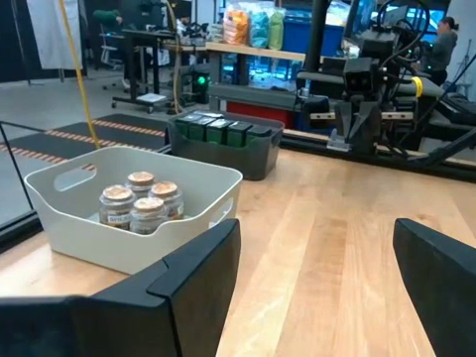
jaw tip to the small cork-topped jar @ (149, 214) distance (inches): 10.5
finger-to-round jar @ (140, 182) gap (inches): 12.8
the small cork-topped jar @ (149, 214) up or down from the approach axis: down
